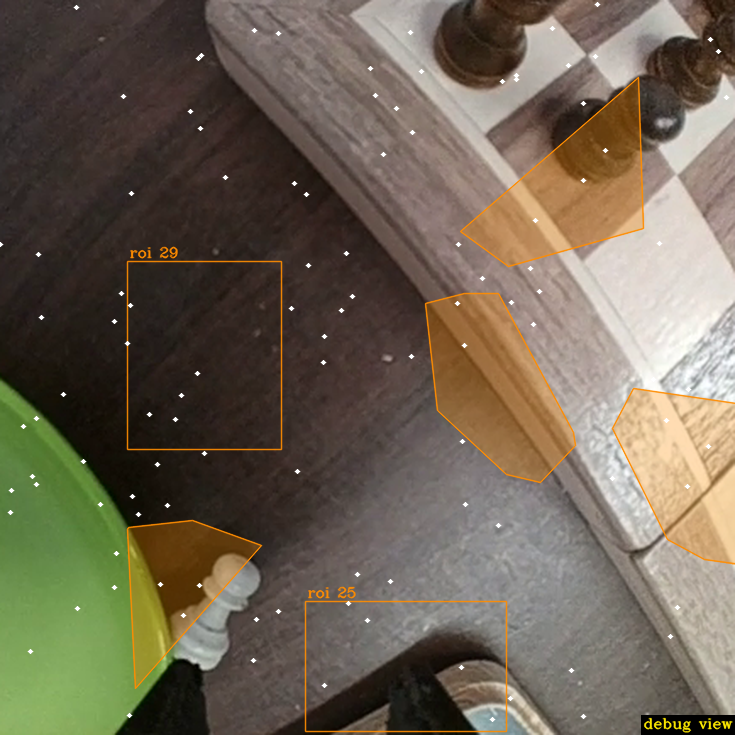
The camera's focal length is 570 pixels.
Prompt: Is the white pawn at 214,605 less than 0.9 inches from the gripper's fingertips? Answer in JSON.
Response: {"result": false}

